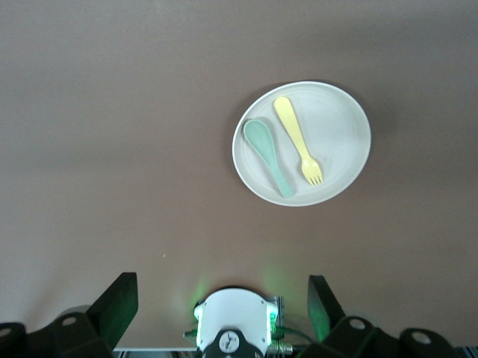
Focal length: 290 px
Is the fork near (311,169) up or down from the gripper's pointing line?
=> up
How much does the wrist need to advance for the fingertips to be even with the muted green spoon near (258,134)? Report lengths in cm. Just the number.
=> 27.3
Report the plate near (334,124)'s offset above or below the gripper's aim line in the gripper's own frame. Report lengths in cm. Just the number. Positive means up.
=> 12.3
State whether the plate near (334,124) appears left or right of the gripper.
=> right
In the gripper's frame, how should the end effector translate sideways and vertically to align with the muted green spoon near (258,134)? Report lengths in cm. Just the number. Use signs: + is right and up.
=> 3.4, 10.9
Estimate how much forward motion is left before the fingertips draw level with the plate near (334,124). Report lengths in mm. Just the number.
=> 268
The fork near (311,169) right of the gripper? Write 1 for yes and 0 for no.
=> 1
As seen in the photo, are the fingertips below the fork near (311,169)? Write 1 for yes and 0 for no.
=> 1
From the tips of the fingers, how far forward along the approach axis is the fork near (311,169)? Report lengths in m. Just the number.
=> 0.297
